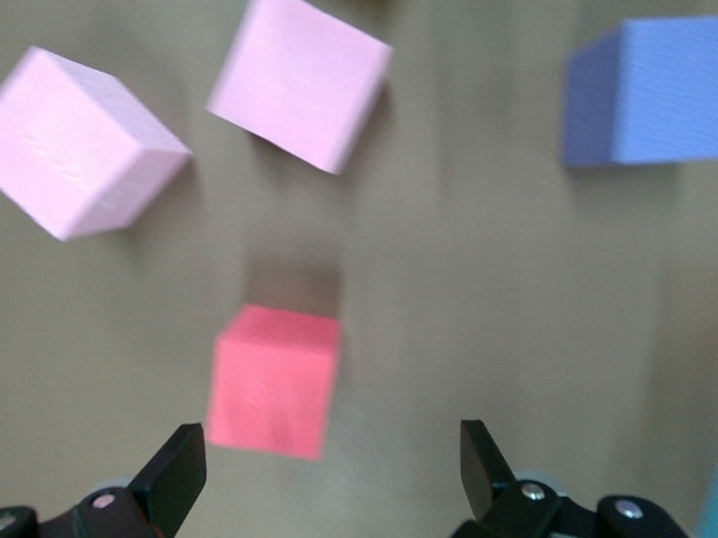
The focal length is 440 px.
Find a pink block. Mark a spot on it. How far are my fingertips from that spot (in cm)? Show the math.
Where the fingertips would meet: at (333, 428), depth ≈ 16.4 cm
Pink block: at (88, 156), depth ≈ 19.9 cm
Forward = object depth - fingertip depth = 19.9 - 16.4 = 3.5 cm
Right of the fingertips ≈ -11.6 cm
Down from the fingertips ≈ -11.3 cm
Distance = √(forward² + right² + down²) = √(3.5² + (-11.6)² + (-11.3)²) = 16.6 cm
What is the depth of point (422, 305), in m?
0.273
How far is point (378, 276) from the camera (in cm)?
27.0
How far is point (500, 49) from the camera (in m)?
0.242
